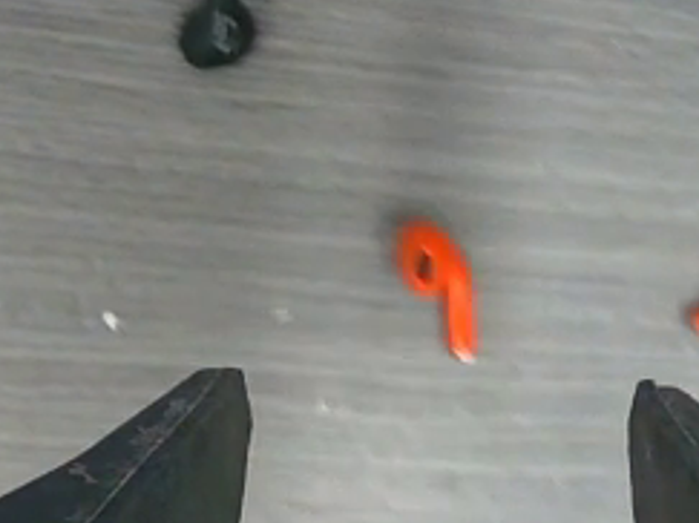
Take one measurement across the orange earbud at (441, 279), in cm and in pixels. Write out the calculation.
Physical size ≈ 2.8 cm
Opposite edges: (406, 226), (476, 331)
Size in the image = √((476 − 406)² + (331 − 226)²) = 126 px
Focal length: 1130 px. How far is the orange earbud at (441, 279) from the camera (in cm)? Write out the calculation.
Distance = focal length × physical size ÷ size in the image = 1130 × 2.8 ÷ 126 = 25.1 cm
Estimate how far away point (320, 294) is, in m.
0.246
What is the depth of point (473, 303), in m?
0.252
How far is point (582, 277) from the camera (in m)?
0.254
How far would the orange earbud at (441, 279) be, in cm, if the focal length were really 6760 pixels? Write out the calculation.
Distance = focal length × physical size ÷ size in the image = 6760 × 2.8 ÷ 126 = 150.2 cm
